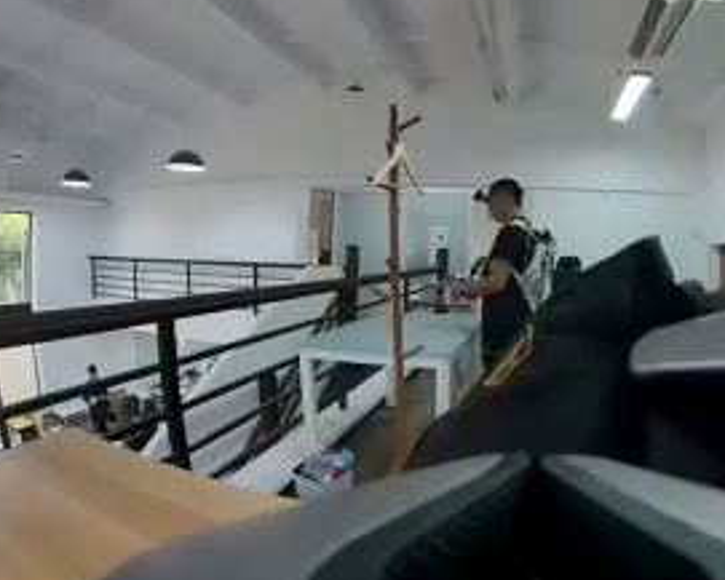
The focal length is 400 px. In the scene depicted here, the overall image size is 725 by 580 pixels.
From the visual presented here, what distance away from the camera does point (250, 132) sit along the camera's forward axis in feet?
21.549

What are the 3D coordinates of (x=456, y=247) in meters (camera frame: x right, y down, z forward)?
(1.342, -0.627, 5.839)

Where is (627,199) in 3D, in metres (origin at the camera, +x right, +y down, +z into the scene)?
(3.372, -1.196, 4.379)

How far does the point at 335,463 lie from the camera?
1.797 meters

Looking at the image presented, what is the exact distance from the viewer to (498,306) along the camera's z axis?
220.9 cm

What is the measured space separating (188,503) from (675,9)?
10.205ft

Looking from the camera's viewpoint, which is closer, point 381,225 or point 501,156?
point 501,156

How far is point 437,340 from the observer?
2.201m

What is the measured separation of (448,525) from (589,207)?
5.502 metres

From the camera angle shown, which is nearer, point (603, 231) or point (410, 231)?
point (603, 231)

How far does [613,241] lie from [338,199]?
417.3 centimetres

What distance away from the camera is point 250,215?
6.782 m

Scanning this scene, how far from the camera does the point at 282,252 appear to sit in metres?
6.675

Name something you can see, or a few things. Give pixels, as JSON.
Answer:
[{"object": "garment", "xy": [568, 351]}]

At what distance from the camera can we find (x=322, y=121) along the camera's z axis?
238.18 inches

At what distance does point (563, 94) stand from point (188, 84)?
5446 millimetres

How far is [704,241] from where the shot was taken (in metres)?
3.984

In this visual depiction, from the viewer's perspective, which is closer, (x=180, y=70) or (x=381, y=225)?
(x=180, y=70)
